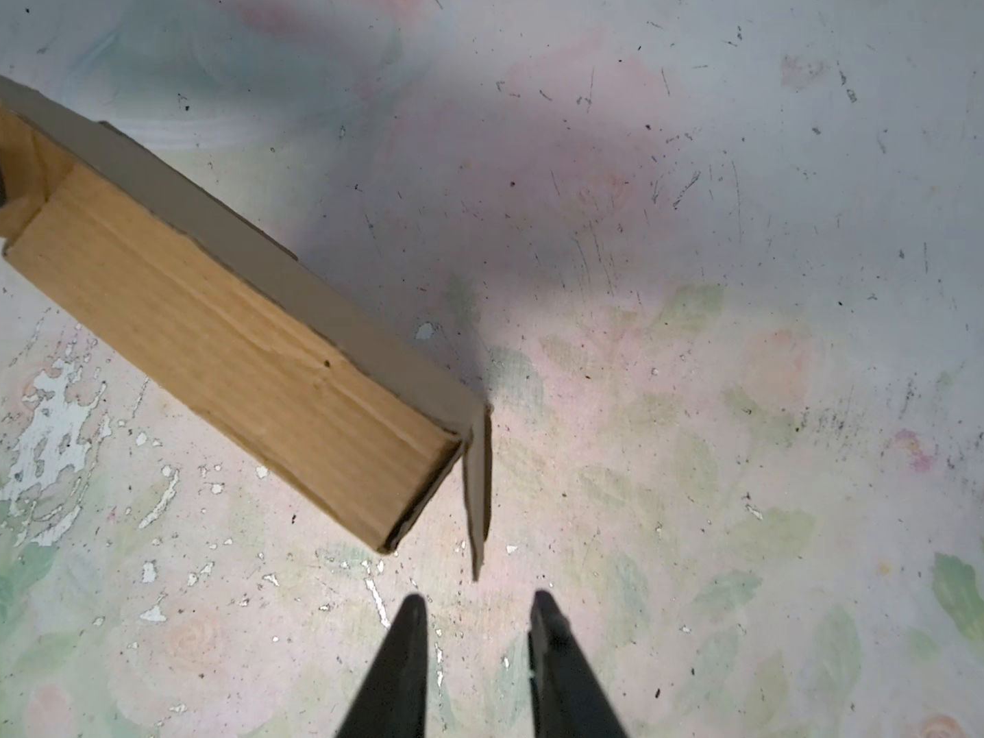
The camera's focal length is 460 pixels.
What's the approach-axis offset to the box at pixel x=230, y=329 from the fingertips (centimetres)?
6.4
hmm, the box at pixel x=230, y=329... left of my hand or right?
left
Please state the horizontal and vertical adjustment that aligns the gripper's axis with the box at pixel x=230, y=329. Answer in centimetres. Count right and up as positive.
(-7.0, 3.2)
